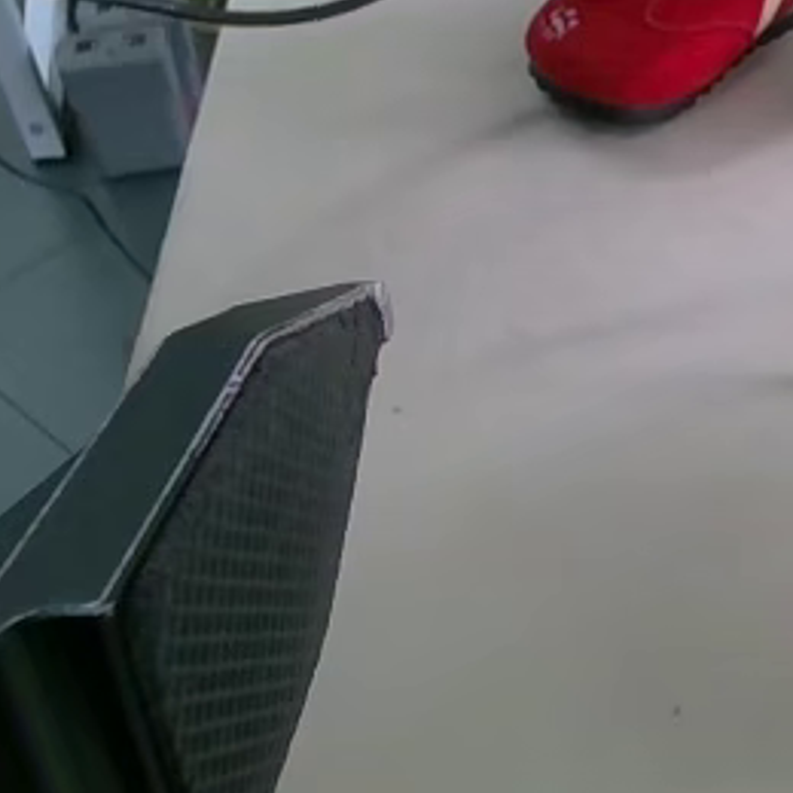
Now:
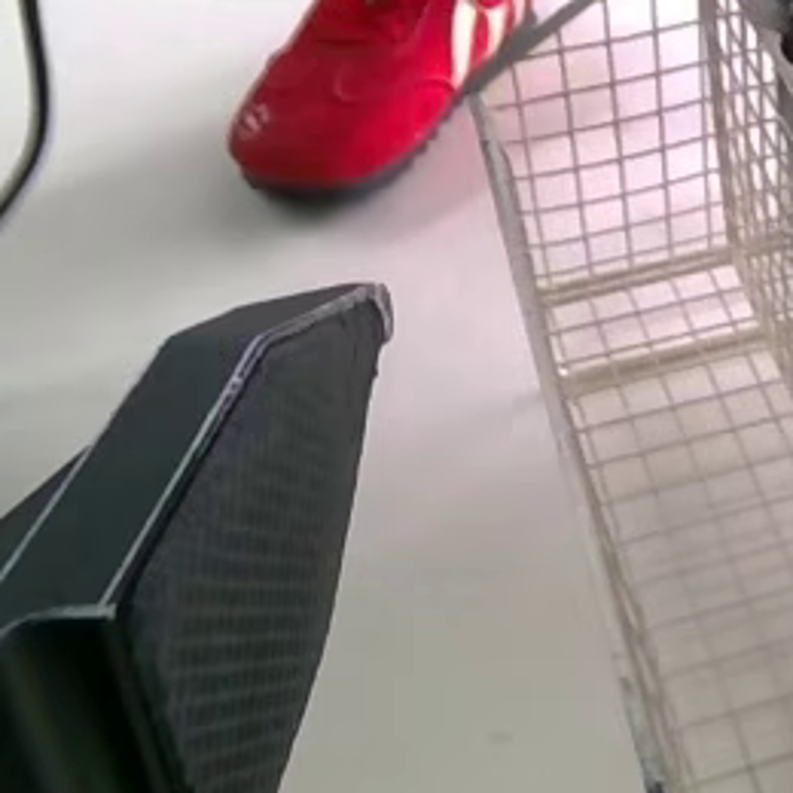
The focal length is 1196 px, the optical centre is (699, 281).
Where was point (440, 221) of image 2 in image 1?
[715, 171]
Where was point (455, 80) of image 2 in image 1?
[757, 30]
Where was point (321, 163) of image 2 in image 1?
[616, 84]
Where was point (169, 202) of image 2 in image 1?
[451, 77]
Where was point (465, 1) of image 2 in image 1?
out of view
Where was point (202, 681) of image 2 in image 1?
on the gripper
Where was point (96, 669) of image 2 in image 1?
on the gripper
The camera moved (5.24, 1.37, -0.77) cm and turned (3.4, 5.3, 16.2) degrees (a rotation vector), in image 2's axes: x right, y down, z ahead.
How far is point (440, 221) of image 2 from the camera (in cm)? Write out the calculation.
Same point in image 1: (715, 171)
Lens distortion: small
Without the rotation = (715, 171) rotated by (-3.4, -5.3, -16.2) degrees = (584, 257)
Parallax in x = 584 - 440 = 144 px
Pixels from centre = 584 - 699 = -115 px
Depth = (focal length × move right - pixels from centre × move ahead) / parallax = (1196 × 5.24 - (-115) × (-0.77)) / 144 = (6267.04 - 88.55) / 144 = 6178.49 / 144 = 42.9 cm
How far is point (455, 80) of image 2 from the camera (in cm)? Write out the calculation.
Same point in image 1: (757, 30)
Lens distortion: small
Without the rotation = (757, 30) rotated by (-3.4, -5.3, -16.2) degrees = (586, 111)
Parallax in x = 586 - 455 = 131 px
Pixels from centre = 586 - 699 = -113 px
Depth = (focal length × move right - pixels from centre × move ahead) / parallax = (1196 × 5.24 - (-113) × (-0.77)) / 131 = (6267.04 - 87.01) / 131 = 6180.03 / 131 = 47.2 cm
